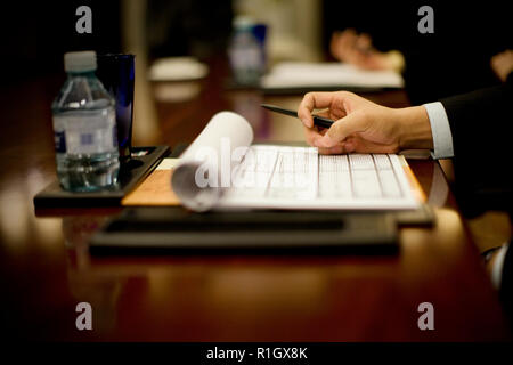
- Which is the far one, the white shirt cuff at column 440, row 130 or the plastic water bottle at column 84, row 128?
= white shirt cuff
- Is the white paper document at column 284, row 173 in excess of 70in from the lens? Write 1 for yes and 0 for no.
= 0
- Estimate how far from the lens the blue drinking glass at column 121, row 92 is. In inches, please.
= 39.7
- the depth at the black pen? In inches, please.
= 45.1
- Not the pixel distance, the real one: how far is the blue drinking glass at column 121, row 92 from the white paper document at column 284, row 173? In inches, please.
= 8.7
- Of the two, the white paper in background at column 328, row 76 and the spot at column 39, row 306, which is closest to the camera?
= spot at column 39, row 306
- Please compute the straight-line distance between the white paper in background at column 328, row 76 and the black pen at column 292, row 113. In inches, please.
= 26.3
